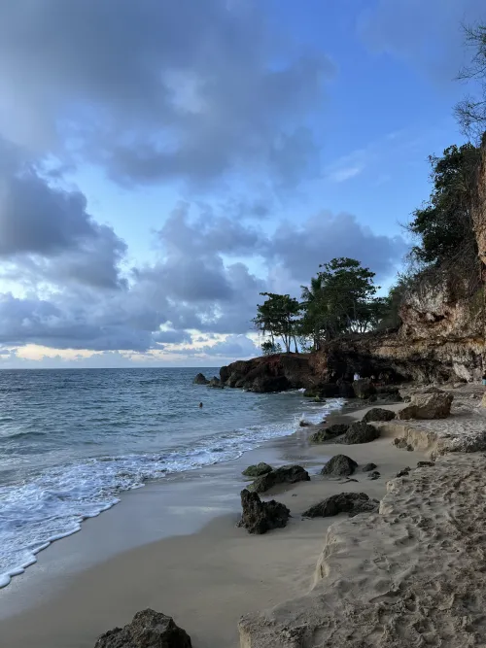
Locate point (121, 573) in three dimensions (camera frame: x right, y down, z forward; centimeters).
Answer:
(-153, 315, 547)

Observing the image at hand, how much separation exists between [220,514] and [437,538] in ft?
13.5

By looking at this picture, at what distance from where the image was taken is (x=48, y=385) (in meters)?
60.1

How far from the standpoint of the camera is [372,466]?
9.77 metres

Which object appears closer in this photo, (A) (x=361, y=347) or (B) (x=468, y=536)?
(B) (x=468, y=536)

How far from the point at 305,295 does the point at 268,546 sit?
46.5 meters

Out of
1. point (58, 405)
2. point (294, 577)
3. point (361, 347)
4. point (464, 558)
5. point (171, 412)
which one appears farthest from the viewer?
point (361, 347)

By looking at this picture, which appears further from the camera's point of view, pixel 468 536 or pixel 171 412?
pixel 171 412

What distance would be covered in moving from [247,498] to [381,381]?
32960 mm

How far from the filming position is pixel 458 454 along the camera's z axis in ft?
28.4

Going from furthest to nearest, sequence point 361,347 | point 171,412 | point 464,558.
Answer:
point 361,347 > point 171,412 > point 464,558

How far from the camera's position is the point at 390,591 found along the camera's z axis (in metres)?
3.45

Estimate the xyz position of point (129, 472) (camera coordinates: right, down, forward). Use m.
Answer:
(-2.85, 3.74, 10.91)

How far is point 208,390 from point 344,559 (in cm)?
4495

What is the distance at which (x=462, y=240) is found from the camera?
19859 mm

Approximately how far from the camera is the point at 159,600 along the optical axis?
4.69 m

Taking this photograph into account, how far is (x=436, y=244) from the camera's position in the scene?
21406mm

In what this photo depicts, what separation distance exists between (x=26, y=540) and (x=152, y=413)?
61.6ft

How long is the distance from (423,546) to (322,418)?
17221 mm

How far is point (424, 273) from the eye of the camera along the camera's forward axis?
22359 mm

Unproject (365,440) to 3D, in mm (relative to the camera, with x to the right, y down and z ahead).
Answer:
(3726, 3535, 13148)

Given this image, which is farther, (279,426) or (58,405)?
(58,405)

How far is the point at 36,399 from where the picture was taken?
1419 inches
